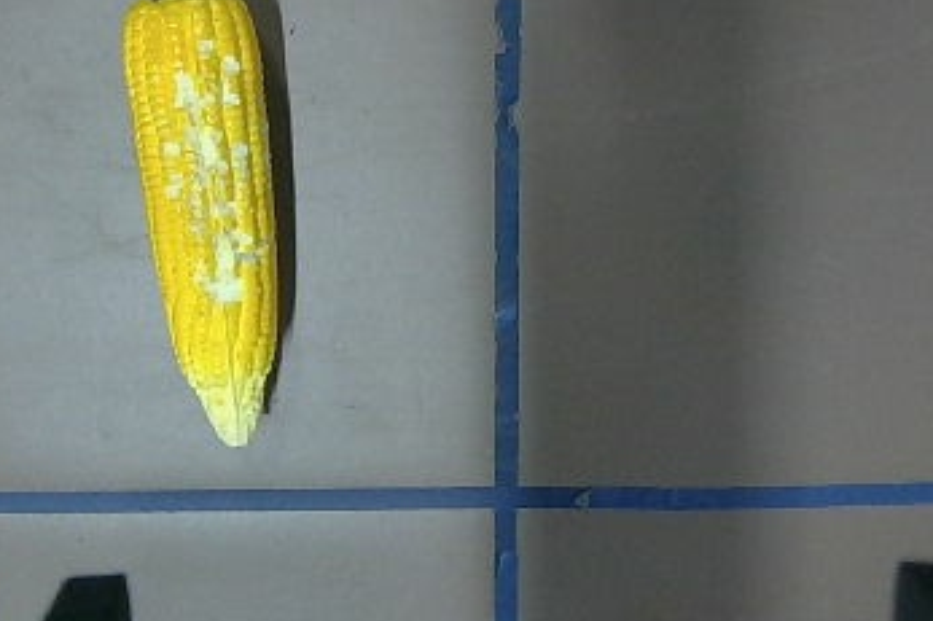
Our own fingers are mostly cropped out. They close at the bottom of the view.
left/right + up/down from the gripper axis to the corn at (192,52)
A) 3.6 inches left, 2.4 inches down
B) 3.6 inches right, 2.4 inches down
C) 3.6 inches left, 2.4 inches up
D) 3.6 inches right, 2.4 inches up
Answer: C) 3.6 inches left, 2.4 inches up
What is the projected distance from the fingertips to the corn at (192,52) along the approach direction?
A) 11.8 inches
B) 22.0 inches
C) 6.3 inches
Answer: A) 11.8 inches
